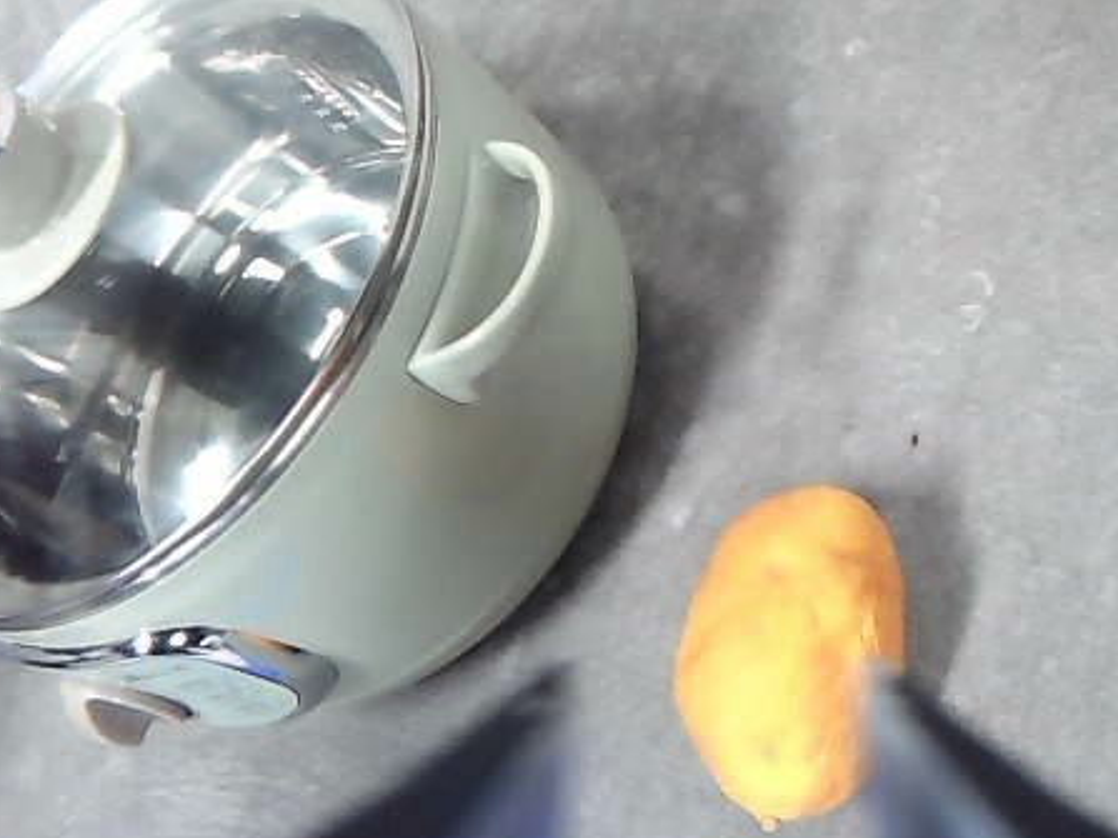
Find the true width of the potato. 2.1 inches
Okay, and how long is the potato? 3.6 inches
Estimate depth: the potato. 11.5 inches
